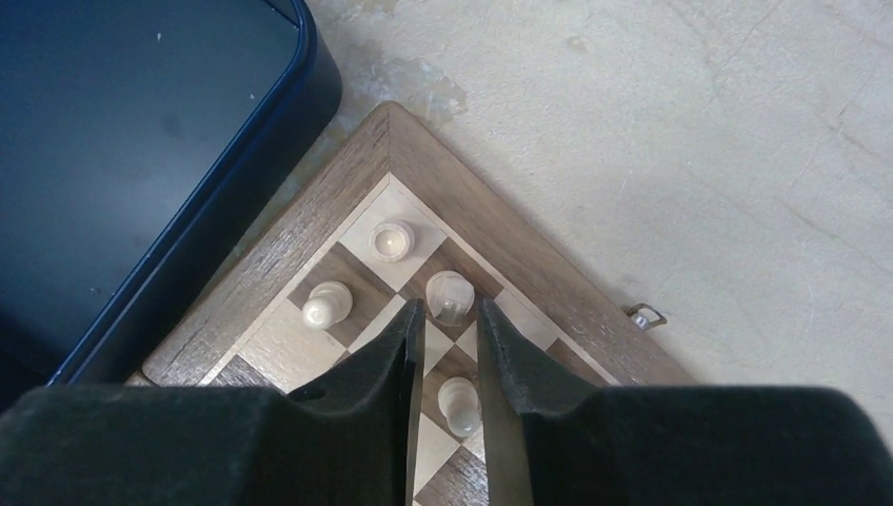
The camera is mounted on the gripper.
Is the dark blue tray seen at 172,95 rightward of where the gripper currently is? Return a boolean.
False
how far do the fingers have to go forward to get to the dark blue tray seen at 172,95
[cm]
9.1
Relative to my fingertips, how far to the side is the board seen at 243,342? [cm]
8.0 to the left
